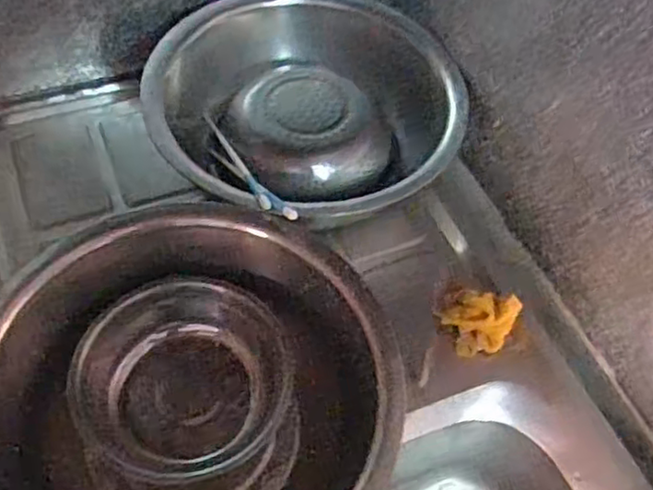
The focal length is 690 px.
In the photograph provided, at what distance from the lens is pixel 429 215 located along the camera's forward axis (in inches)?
30.26

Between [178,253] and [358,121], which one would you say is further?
[358,121]

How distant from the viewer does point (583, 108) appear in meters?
0.61

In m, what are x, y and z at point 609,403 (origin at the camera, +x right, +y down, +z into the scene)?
(0.286, 0.161, 0.699)

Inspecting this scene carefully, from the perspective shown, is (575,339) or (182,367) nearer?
(182,367)

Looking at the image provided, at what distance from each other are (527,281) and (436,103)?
0.23 meters

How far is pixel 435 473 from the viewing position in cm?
77.5

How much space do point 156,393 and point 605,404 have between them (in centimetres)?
44.9

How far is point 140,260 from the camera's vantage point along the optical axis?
61.5cm

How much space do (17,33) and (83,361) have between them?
0.41m

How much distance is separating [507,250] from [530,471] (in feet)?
0.80

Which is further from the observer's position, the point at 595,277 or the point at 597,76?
the point at 595,277

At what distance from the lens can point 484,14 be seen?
70.9 centimetres

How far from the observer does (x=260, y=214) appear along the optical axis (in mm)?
636

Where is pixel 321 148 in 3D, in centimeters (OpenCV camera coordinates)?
(-0.5, -10.7, 76.1)

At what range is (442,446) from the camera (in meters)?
0.78

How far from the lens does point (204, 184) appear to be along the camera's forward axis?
2.152 feet

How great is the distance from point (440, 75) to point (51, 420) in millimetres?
534

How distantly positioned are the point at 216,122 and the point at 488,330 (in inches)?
15.08

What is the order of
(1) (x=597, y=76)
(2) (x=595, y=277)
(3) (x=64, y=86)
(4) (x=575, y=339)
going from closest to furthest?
(1) (x=597, y=76), (2) (x=595, y=277), (4) (x=575, y=339), (3) (x=64, y=86)

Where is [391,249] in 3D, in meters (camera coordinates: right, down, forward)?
(0.073, 0.005, 0.764)

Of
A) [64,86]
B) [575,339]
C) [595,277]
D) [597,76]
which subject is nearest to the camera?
[597,76]

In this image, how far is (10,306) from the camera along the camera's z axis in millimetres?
570
